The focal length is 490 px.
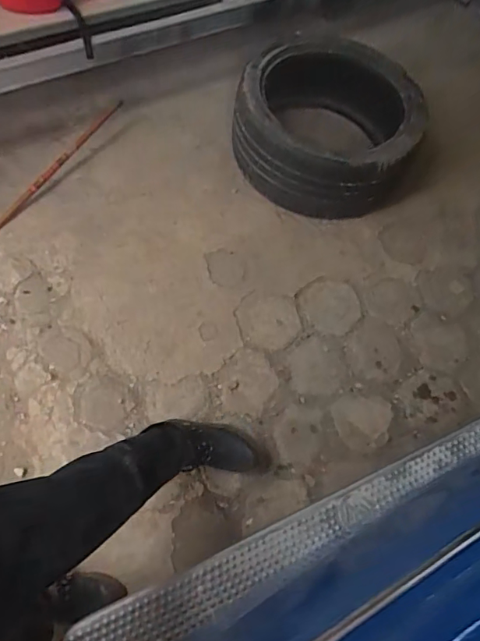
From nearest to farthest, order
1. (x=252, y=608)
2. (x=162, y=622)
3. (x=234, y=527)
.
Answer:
(x=252, y=608), (x=162, y=622), (x=234, y=527)

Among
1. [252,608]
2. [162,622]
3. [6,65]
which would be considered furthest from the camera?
[6,65]

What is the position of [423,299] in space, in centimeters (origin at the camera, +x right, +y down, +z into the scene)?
(56.5, -6.6, 149.8)

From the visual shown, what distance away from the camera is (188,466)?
1.158 m

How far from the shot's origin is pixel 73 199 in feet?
5.027

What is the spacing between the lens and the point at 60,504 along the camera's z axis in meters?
0.626

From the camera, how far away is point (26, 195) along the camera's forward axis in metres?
1.499

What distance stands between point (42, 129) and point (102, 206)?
0.383 metres

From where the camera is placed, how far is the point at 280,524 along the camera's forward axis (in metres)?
1.030

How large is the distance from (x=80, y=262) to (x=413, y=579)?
1256 mm

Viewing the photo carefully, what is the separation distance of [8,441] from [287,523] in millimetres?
762

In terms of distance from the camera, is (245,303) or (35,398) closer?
(35,398)

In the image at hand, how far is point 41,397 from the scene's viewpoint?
130.1 centimetres

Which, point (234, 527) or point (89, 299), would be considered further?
point (89, 299)

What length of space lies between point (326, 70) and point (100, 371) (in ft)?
3.845

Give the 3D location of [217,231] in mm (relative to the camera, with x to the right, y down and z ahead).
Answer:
(-71, -275, 1510)

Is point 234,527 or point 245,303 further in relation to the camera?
point 245,303

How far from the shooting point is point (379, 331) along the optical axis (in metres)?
1.450

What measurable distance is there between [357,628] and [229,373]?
0.925 metres

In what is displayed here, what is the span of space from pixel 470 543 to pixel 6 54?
4.995ft

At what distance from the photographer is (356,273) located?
151.4cm

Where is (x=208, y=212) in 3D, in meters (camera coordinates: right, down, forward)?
(-0.100, -0.342, 1.543)

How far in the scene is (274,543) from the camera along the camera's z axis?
1.014 meters
